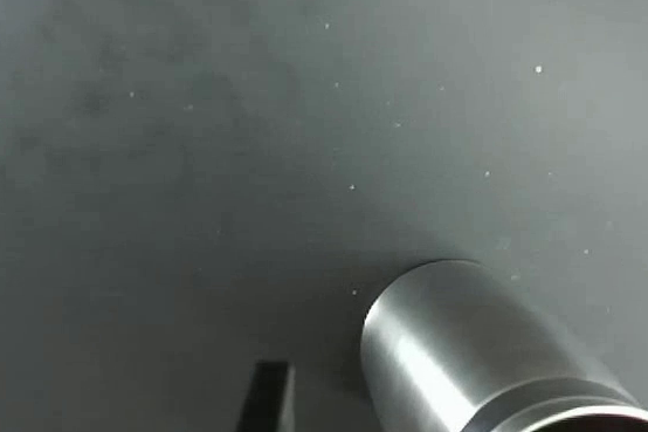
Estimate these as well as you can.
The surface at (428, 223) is 0.0 centimetres above the work surface.
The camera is 45.4 centimetres above the work surface.
